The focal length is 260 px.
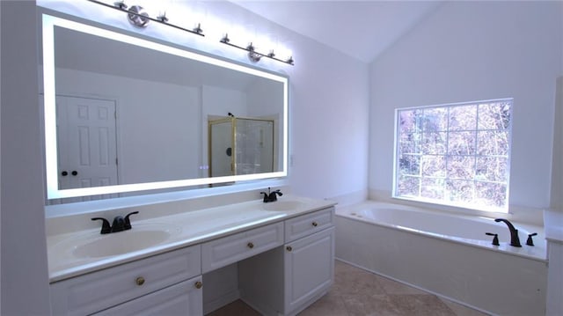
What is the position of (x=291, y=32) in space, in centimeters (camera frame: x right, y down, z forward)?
(10, -123, 251)

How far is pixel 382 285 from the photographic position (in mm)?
2363

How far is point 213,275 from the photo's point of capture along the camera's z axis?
1980 millimetres

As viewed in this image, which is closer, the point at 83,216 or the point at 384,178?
the point at 83,216

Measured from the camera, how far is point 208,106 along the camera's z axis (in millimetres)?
1928

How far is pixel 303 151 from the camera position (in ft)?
8.80

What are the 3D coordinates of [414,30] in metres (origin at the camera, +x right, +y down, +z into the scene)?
(1.66, -1.58, 3.20)

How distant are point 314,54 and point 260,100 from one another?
3.09 feet

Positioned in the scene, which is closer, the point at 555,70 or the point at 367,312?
the point at 367,312

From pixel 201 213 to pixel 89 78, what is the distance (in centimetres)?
101

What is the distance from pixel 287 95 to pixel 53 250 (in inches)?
78.9

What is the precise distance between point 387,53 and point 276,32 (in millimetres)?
1830

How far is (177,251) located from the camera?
1183 millimetres

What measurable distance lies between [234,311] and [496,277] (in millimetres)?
2010

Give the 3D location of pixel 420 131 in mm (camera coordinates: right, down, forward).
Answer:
(1820, -345, 3361)

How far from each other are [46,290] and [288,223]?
131cm

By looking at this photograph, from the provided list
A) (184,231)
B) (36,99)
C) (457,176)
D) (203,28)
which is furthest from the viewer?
(457,176)

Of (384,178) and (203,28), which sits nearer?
(203,28)

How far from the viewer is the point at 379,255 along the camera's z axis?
8.48 feet

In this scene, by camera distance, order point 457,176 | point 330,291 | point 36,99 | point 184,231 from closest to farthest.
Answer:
point 36,99 < point 184,231 < point 330,291 < point 457,176

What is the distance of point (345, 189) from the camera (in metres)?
3.29

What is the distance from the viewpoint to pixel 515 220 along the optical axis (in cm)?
262

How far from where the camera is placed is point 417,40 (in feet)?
10.5
